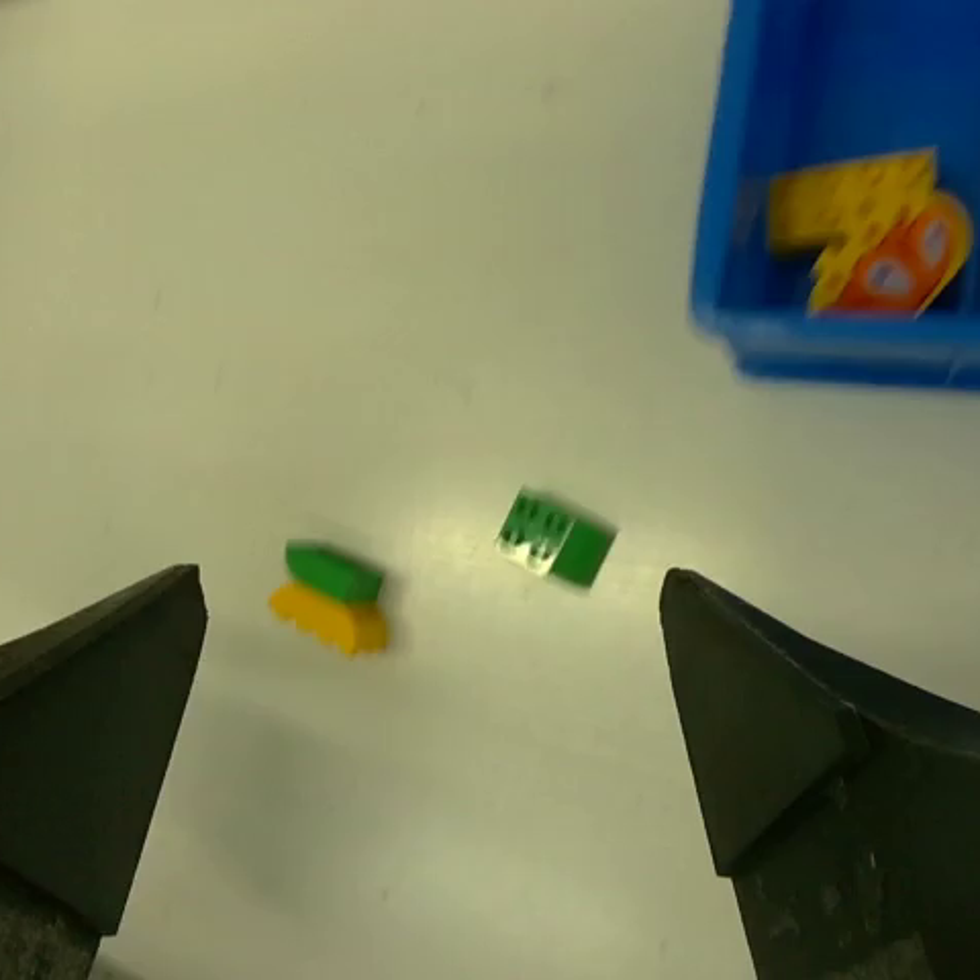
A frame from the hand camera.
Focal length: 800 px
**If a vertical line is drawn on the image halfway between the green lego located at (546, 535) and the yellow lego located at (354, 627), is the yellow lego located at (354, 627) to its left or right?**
left

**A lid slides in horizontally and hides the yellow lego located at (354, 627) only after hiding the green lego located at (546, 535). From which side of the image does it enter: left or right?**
right

